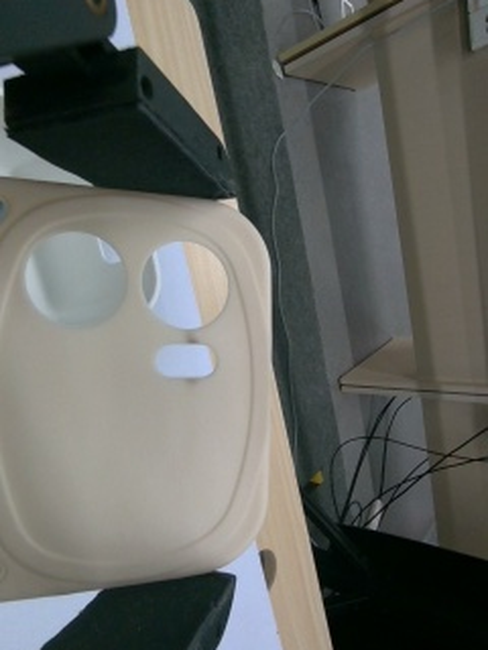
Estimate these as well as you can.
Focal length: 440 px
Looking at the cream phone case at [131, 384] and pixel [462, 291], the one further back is pixel [462, 291].
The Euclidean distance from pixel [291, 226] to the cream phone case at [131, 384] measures 5 feet.
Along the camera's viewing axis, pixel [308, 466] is 5 feet out.
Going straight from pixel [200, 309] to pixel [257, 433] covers 1 foot.
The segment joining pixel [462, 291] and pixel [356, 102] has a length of 4 feet.
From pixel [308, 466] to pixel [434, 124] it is 4 feet.
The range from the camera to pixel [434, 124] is 5 feet.
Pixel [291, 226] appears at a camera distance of 5 feet.
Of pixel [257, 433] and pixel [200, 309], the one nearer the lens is pixel [257, 433].
